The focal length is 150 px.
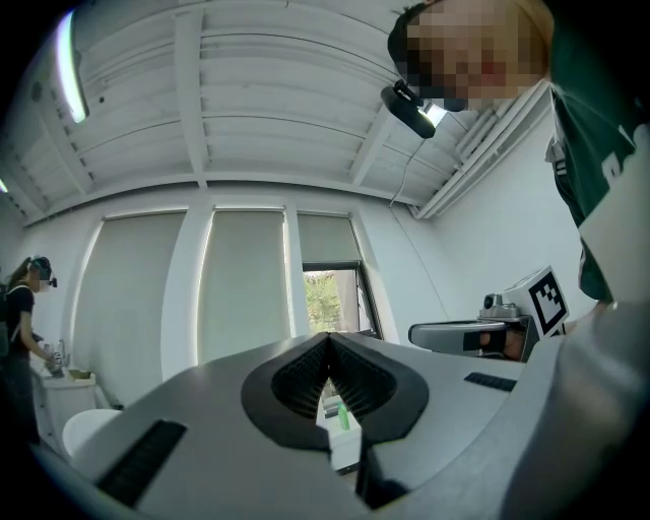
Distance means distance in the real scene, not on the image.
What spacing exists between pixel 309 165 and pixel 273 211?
25.42 inches

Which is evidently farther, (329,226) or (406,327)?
(329,226)

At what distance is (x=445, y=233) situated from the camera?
6.687 feet

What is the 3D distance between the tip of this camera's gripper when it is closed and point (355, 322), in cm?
168.5

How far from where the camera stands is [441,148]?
1396mm

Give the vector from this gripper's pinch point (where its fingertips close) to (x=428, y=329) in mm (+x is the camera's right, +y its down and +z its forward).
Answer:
(105, 25, 32)

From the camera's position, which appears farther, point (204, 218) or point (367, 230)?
point (367, 230)

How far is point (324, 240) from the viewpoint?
165.2 cm

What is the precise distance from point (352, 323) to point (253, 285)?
1.110 meters

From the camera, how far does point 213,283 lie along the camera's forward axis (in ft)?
3.624

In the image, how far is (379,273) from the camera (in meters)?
1.431

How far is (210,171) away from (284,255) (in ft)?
3.624

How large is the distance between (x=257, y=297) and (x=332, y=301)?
2.574 ft

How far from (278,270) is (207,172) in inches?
46.26

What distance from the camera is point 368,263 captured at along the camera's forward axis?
63.20 inches

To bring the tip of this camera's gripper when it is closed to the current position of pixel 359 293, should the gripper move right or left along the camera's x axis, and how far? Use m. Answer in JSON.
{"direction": "right", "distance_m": 0.371}

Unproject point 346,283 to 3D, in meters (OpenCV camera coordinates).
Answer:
(0.242, 0.283, 1.718)

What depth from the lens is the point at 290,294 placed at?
1.163 metres

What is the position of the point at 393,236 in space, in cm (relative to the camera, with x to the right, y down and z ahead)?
(81.7, -27.7, 174.5)

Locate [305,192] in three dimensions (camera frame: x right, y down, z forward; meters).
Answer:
(-0.228, -0.746, 1.625)

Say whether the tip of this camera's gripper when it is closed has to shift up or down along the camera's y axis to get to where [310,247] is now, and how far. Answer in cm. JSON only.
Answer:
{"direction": "up", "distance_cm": 17.4}

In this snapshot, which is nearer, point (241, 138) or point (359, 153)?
point (241, 138)

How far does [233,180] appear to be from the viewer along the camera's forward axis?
139.8 centimetres

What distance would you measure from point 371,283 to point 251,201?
1.515 m

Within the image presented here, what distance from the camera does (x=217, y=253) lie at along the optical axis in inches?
48.09
